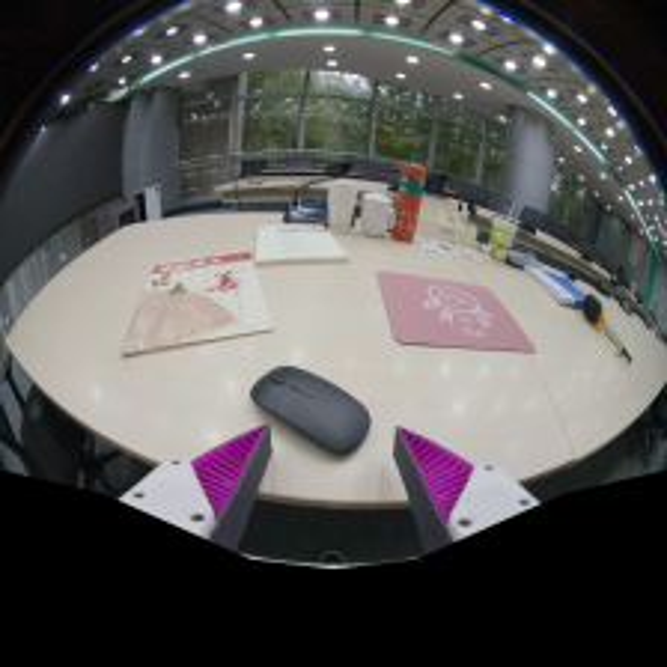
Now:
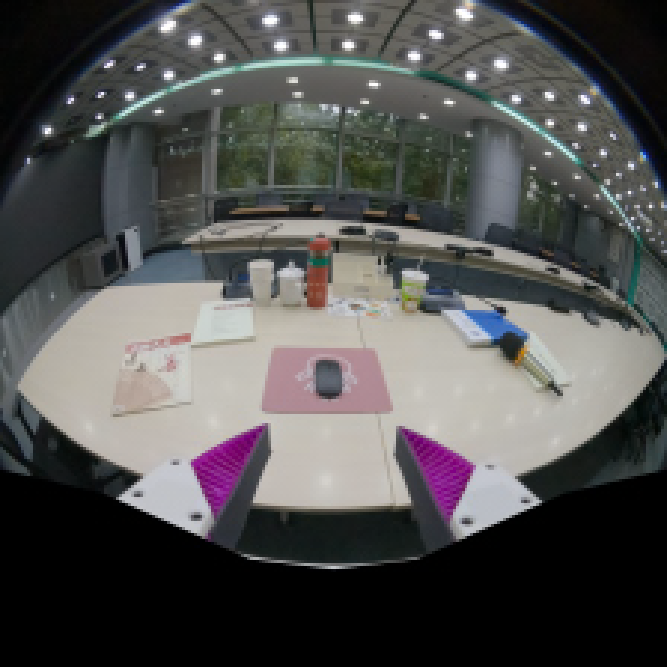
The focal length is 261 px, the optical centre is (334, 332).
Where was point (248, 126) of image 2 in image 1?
[276, 93]
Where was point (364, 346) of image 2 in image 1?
[477, 284]
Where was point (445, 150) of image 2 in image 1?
[477, 131]
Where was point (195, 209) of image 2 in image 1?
[218, 171]
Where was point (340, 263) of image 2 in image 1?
[421, 203]
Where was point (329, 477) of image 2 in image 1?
[515, 432]
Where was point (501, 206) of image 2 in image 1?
[534, 191]
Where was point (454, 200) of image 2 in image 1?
[484, 181]
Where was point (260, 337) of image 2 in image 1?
[353, 260]
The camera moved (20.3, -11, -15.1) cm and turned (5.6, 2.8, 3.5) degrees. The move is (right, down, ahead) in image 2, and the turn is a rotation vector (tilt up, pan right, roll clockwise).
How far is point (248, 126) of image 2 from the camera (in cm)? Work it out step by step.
Same point in image 1: (276, 93)
Lens distortion: too large to triangulate
Depth by eye: about 382.3 cm
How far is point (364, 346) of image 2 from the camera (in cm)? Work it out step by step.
Same point in image 1: (477, 284)
Lens distortion: too large to triangulate
Depth by eye: about 68.1 cm
